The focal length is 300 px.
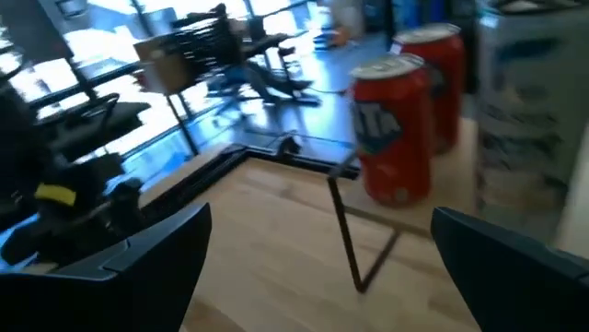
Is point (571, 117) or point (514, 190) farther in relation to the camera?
point (514, 190)

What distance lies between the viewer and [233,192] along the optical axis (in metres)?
0.664

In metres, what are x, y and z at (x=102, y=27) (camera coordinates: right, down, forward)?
(-1.948, -1.373, 2.920)

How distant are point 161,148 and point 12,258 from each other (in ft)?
9.768

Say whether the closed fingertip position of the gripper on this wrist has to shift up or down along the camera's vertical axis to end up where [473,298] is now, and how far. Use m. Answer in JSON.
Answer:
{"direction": "down", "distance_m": 0.020}

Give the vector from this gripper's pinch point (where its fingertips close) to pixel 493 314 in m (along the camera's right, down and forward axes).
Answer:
(0.041, 0.021, -0.030)

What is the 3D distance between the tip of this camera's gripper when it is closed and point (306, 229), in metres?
0.403

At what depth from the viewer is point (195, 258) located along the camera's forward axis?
0.093 meters

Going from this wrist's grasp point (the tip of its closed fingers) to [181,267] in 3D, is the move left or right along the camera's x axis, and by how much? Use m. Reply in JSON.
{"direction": "left", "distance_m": 0.044}

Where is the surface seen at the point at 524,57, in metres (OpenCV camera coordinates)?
(0.116, -0.056, 0.153)

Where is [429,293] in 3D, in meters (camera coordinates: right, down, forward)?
(0.154, 0.151, 0.355)

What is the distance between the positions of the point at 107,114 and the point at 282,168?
0.659 metres

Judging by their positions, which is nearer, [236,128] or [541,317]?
[541,317]

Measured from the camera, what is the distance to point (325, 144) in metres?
2.642

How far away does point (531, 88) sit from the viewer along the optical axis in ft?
0.517

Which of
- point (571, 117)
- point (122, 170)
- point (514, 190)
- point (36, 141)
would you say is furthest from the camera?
point (122, 170)

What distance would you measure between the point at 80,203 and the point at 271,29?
362.2cm

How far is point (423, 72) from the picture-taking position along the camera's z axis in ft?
0.752

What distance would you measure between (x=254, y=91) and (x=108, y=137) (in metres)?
2.875

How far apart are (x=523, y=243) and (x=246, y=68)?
12.193 ft

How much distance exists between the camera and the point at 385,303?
358 millimetres

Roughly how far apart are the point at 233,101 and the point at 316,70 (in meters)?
1.446

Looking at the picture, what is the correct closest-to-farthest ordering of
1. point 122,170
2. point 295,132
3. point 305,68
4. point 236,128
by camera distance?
point 122,170
point 295,132
point 236,128
point 305,68

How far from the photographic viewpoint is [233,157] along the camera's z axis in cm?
77.3

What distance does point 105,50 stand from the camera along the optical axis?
295.5 centimetres

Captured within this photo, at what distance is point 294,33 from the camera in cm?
427.3

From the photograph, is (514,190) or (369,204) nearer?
(514,190)
